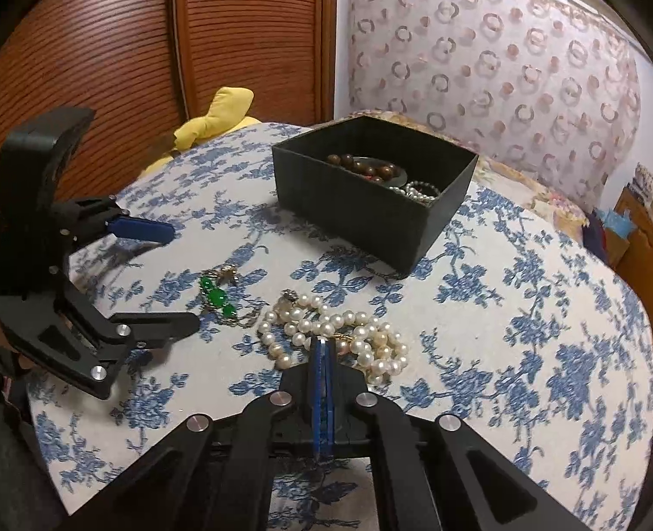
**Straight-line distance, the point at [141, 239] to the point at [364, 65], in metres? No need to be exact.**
2.27 metres

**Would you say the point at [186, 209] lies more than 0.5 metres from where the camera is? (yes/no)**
No

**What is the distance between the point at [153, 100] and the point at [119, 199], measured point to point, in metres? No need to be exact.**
0.60 metres

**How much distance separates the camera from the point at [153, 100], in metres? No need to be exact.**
0.58 metres

